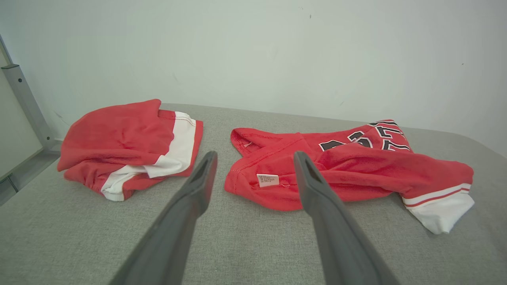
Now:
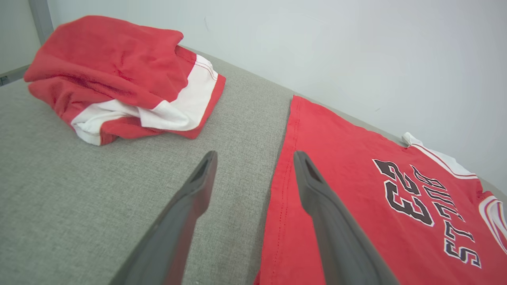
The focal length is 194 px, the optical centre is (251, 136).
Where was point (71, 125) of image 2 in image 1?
[101, 192]
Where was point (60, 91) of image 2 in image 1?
[87, 170]
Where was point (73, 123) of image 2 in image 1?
[102, 190]
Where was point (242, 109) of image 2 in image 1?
[221, 141]
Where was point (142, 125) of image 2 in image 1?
[150, 177]
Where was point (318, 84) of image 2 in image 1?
[284, 98]
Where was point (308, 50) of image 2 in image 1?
[266, 74]
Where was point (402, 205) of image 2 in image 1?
hidden
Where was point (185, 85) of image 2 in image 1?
[172, 138]
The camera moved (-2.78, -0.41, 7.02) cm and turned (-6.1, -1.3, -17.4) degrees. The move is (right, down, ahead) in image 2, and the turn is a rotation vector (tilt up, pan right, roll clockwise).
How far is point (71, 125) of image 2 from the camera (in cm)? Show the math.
Same point in image 1: (101, 192)
Lens distortion: too large to triangulate
Depth by eye: about 15.5 cm
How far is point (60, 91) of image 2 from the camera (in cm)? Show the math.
Same point in image 1: (87, 170)
Lens distortion: too large to triangulate
Depth by eye: about 14.9 cm
